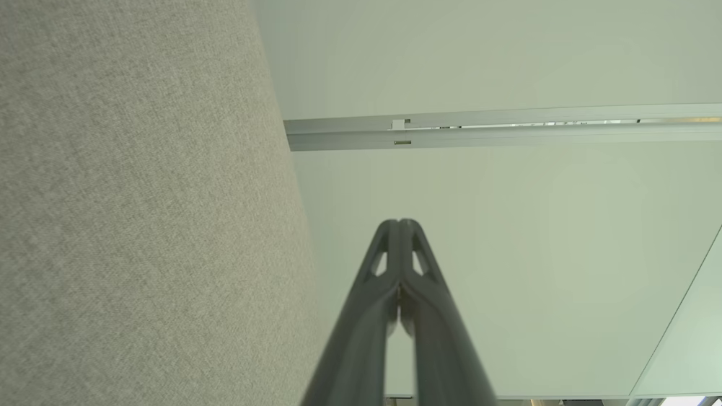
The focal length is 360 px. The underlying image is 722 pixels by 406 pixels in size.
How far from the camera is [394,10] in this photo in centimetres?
58.0

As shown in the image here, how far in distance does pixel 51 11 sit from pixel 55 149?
2.21 inches

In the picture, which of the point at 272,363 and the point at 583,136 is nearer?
the point at 272,363

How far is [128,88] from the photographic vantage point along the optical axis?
18.4 centimetres

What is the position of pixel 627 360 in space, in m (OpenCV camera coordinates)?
(0.825, 0.486, 0.992)

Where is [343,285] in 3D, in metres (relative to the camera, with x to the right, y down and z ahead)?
(-0.042, 0.222, 0.956)

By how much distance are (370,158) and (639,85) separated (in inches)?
20.39

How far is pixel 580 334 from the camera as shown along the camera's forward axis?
951 mm

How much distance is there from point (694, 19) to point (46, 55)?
0.816 metres

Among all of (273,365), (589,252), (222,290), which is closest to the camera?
(222,290)

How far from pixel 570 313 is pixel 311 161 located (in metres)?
0.801

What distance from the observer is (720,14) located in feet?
1.672

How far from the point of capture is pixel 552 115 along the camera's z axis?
63.9 cm

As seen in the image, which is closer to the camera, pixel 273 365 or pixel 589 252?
pixel 273 365

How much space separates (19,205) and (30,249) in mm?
17

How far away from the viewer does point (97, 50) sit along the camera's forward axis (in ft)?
0.547

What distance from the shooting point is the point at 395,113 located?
26.70 inches

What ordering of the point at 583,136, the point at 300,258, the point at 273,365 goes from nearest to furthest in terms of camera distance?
the point at 273,365, the point at 300,258, the point at 583,136

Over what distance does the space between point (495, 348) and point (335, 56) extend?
36.44 inches

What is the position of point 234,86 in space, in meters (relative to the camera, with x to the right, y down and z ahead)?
(-0.100, -0.095, 0.292)

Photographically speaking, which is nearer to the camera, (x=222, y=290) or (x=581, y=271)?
(x=222, y=290)

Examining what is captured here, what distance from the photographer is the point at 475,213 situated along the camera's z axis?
0.780 metres

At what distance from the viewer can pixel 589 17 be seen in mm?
544
